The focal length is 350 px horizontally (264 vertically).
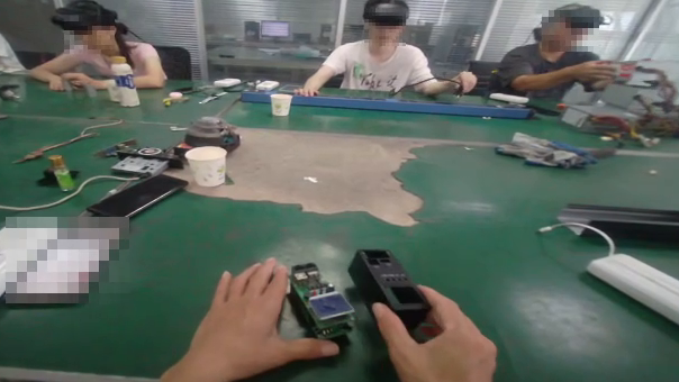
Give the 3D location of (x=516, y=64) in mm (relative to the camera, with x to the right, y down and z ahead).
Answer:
(950, -915, 1940)

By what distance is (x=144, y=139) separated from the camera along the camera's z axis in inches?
33.49

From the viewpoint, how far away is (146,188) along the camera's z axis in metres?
0.61

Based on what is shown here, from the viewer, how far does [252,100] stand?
137.5 cm

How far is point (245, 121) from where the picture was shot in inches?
48.39

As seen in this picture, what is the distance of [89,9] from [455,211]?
1.77 metres

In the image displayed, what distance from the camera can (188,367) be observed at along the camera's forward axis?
0.926 ft

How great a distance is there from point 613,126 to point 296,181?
1244mm

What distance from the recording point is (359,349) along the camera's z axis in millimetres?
385

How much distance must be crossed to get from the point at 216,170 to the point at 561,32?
1.86 m

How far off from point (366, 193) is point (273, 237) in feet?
0.80

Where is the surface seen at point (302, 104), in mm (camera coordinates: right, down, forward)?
(-146, -432, 1271)

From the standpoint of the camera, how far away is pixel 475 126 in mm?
1488

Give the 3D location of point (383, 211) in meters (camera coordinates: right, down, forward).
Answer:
(0.074, 0.045, 0.642)

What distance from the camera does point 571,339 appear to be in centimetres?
43.6

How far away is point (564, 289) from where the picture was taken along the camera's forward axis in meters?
0.52
